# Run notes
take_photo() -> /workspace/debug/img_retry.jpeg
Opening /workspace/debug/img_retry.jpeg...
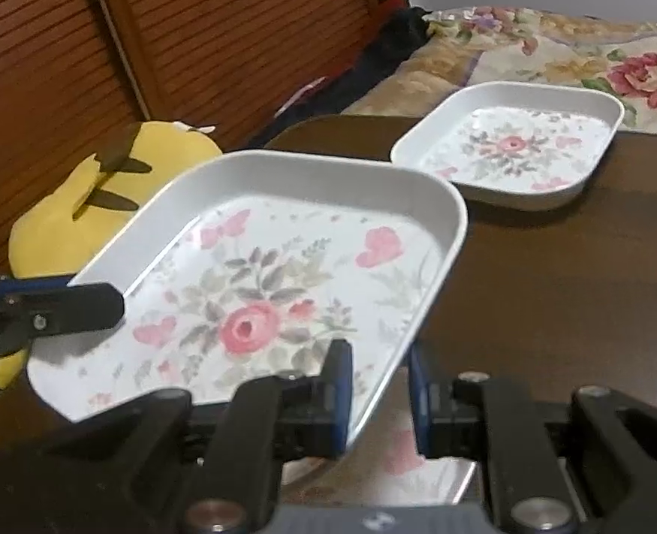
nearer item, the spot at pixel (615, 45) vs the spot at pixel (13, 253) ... the spot at pixel (13, 253)
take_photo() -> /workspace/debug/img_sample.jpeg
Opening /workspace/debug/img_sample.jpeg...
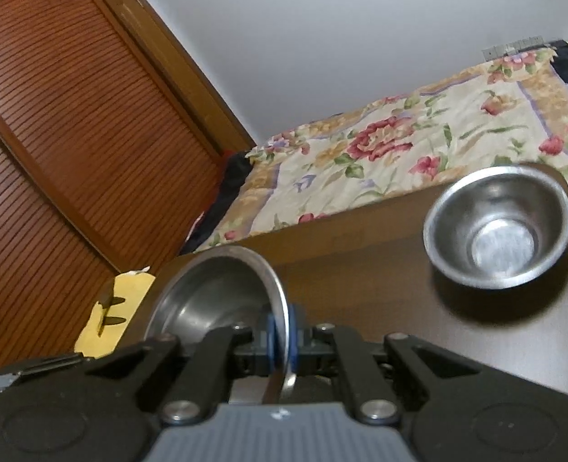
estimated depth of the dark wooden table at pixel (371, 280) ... 33 cm
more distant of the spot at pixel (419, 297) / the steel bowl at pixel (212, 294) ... the spot at pixel (419, 297)
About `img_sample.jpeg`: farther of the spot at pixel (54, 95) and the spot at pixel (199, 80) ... the spot at pixel (199, 80)
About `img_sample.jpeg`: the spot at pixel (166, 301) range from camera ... 20 cm
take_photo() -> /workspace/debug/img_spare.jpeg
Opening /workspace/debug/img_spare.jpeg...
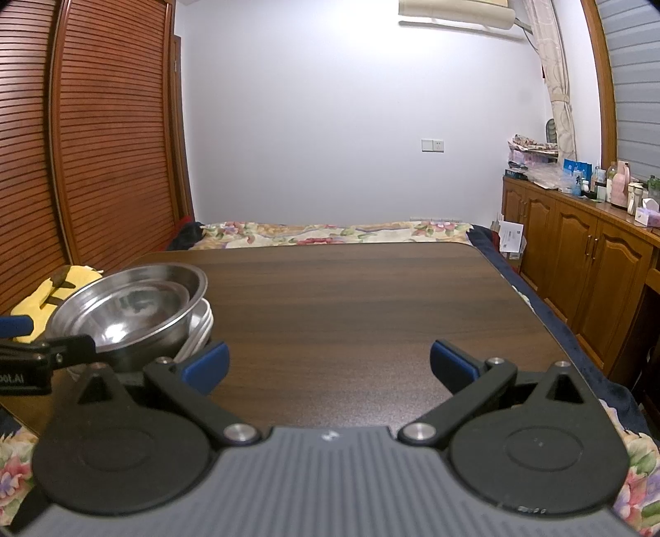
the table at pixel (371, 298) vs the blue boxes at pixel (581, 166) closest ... the table
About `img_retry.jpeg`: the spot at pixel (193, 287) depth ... 21 cm
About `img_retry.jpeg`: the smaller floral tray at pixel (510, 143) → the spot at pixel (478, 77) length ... 82 cm
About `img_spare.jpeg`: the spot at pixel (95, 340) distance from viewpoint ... 24 cm
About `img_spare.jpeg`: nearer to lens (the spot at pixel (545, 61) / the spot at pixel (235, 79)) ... the spot at pixel (545, 61)
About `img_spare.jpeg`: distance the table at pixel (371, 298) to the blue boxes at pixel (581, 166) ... 191 cm
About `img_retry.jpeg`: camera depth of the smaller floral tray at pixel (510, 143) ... 40 cm
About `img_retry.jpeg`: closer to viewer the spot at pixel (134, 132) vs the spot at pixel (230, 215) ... the spot at pixel (230, 215)
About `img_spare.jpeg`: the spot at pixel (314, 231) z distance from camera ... 157 cm
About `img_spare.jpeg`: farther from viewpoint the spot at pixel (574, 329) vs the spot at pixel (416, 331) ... the spot at pixel (574, 329)
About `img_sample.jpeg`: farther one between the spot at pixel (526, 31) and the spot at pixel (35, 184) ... the spot at pixel (526, 31)
